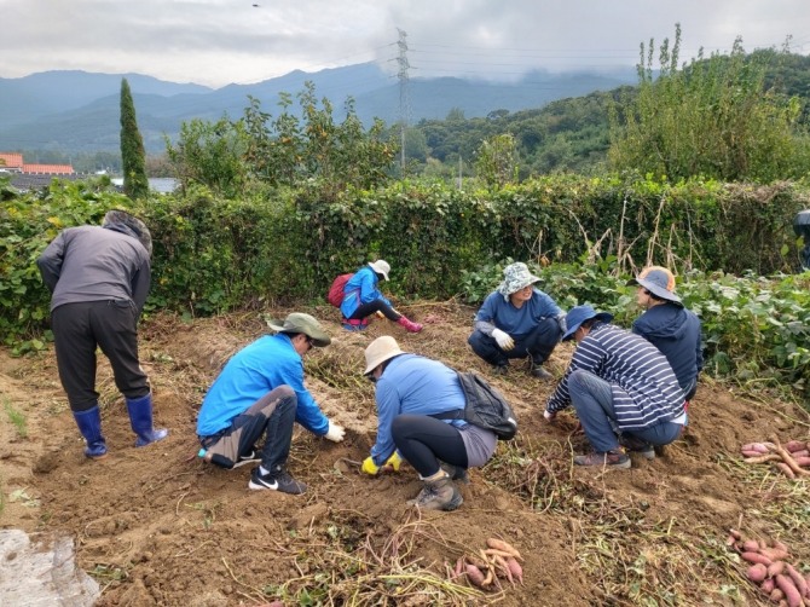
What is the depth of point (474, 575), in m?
2.512
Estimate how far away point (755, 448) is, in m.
3.998
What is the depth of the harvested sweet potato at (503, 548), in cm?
270.3
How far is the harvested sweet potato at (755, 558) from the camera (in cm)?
289.1
